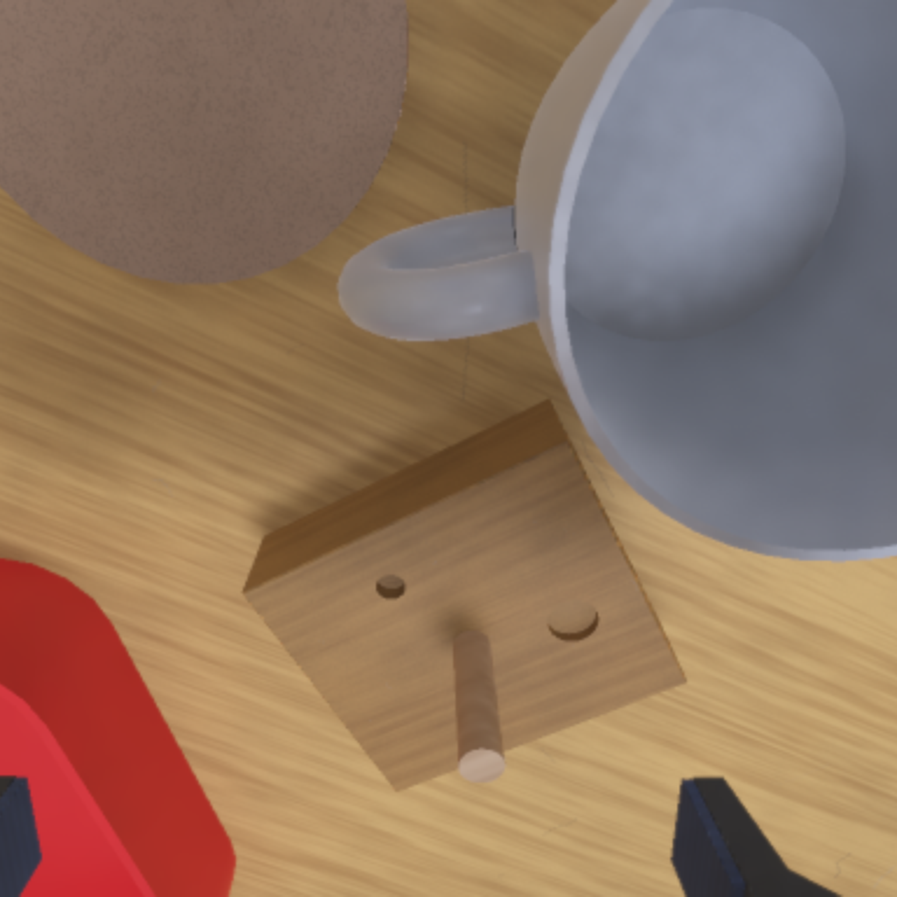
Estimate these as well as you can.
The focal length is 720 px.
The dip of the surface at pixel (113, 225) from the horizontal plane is 0 deg.
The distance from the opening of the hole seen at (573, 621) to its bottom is 0.3 centimetres.
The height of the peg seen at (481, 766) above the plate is 3.8 centimetres.
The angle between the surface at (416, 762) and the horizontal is 0 deg.
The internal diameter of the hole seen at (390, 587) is 0.7 centimetres.
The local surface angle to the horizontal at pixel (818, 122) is 0 deg.
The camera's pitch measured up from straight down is 25 deg.
